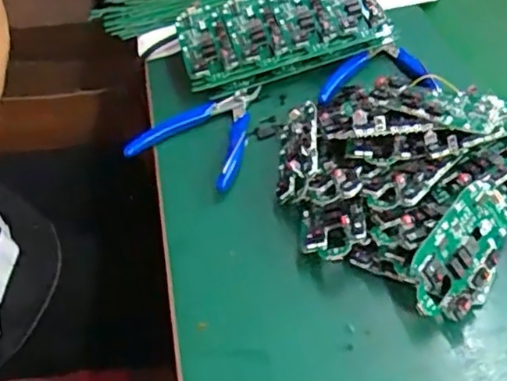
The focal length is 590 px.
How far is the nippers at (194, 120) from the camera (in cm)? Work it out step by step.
Edges: (125, 146), (231, 187)
Actual size ≈ 10.0 cm
Size in the image = sqrt((231 - 125)^2 + (187 - 146)^2) = 114 px
Distance = focal length * actual size / size in the image = 590 * 10.0 / 114 = 51.8 cm
